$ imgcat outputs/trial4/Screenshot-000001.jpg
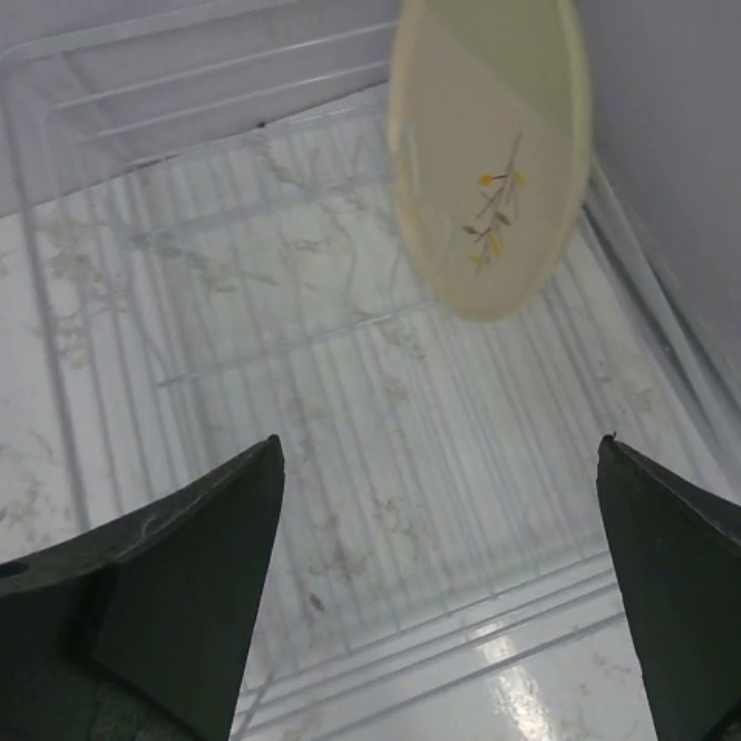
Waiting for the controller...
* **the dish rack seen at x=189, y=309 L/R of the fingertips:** left
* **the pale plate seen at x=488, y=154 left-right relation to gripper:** right
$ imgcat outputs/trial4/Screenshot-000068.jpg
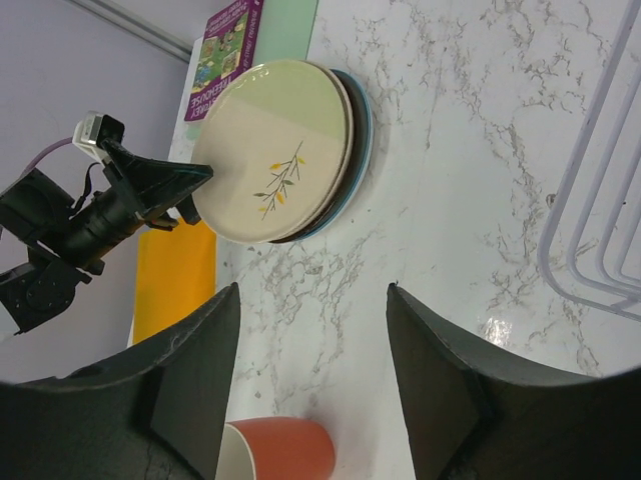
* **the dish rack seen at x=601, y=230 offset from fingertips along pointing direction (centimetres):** 9
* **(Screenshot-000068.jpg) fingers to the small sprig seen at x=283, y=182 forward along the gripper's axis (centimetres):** 24
